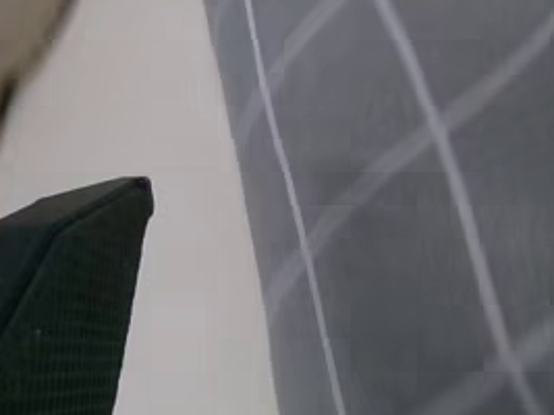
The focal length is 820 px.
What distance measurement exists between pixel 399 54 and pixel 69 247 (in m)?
0.070

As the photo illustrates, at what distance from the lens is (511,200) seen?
10.3 cm

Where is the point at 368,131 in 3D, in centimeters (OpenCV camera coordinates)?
(1.5, -1.2, 13.4)

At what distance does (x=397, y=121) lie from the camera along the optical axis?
0.419 feet

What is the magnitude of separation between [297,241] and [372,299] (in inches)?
0.98

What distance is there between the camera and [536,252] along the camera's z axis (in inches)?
3.82

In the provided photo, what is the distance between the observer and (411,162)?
123 millimetres

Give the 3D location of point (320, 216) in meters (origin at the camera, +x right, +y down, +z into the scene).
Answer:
(0.007, 0.001, 0.140)

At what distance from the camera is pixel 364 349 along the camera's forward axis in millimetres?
123

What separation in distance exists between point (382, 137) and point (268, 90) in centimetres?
4.0

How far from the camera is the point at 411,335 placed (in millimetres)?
115

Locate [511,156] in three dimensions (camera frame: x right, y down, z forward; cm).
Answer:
(3.0, -0.7, 10.4)

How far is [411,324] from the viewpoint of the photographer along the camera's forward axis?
0.115 meters

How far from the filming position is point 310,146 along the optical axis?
0.482 feet

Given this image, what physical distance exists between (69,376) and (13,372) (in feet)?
0.034

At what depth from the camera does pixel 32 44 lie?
45.7cm

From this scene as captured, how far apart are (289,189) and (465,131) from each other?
0.146ft
